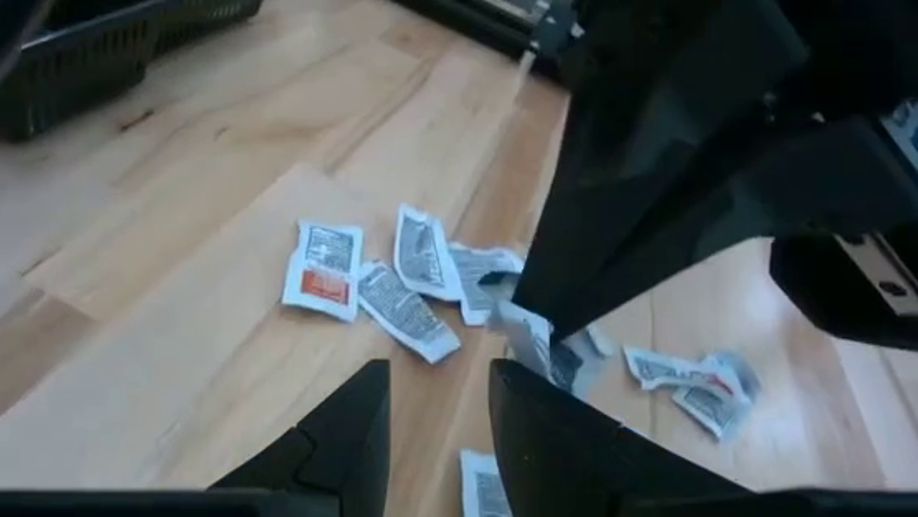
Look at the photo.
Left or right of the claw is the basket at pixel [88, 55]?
left
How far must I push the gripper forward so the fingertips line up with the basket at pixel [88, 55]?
approximately 16.7 centimeters
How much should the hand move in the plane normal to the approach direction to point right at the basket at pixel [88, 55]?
left by 15.1 centimeters, up by 7.5 centimeters
